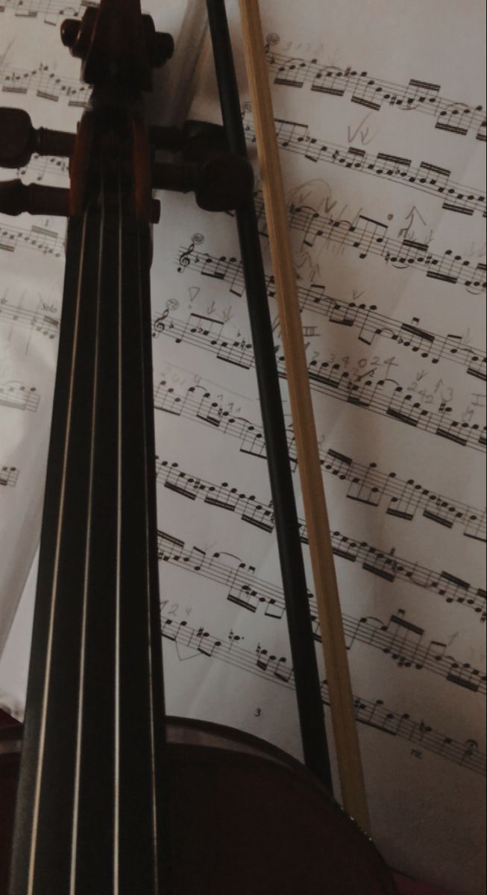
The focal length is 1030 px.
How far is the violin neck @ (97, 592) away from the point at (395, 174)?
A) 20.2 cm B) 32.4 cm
A) 20.2 cm
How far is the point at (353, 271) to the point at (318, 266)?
1.4 cm.
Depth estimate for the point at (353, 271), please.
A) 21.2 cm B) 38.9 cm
B) 38.9 cm
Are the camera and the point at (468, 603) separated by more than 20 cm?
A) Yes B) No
A) Yes
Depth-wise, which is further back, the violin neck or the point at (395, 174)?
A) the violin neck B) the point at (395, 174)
B) the point at (395, 174)
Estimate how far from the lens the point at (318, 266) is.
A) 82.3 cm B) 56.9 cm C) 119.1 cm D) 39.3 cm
D) 39.3 cm
